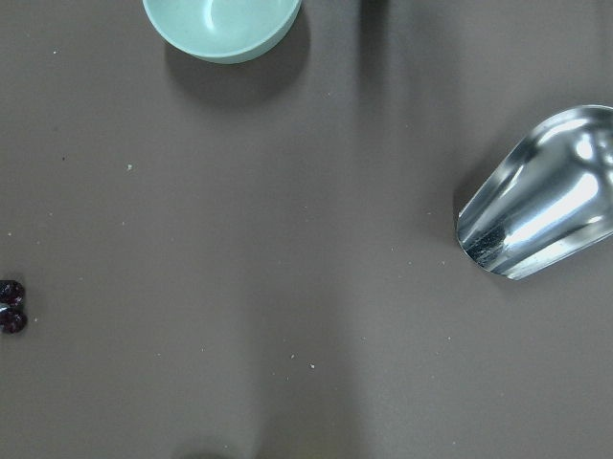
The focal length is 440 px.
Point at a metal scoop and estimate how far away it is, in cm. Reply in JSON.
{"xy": [546, 196], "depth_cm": 33.8}
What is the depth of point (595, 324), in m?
0.35
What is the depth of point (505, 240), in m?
0.35
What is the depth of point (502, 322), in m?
0.36
